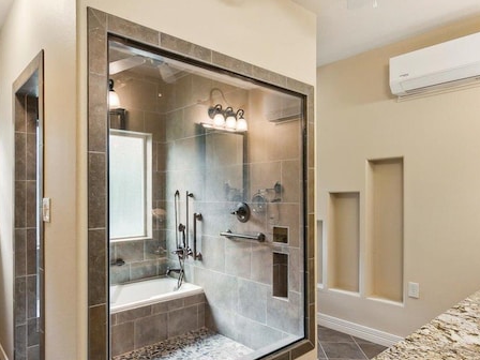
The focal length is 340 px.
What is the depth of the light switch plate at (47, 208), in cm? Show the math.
Edge pixels: (46, 197), (46, 222)
Real size ≈ 13.4 cm
Size in the image = 222 − 197 = 25 px
Distance from the camera = focal length × real size / size in the image = 340 × 13.4 / 25 = 182.2 cm
